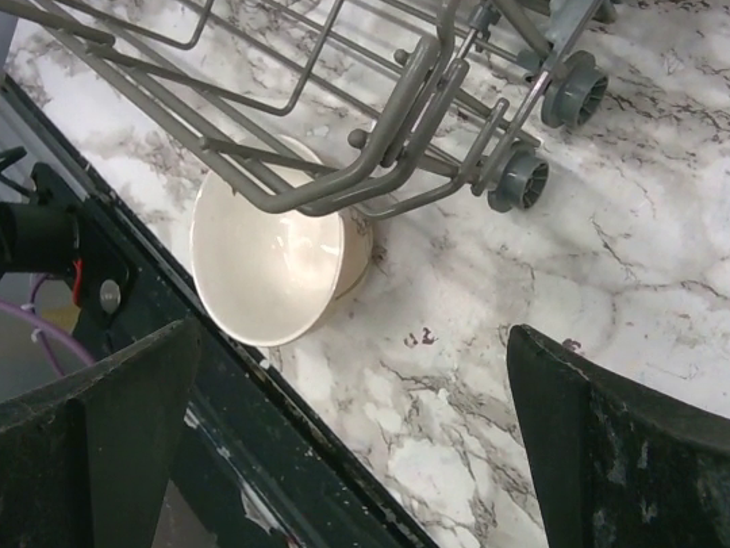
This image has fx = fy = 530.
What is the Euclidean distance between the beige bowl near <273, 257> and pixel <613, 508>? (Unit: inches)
11.6

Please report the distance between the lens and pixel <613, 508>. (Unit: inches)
3.3

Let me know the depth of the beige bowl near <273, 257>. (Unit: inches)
14.1

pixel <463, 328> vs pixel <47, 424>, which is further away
pixel <463, 328>

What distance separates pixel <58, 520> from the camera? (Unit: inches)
3.4

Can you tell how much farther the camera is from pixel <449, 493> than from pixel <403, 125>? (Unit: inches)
6.1

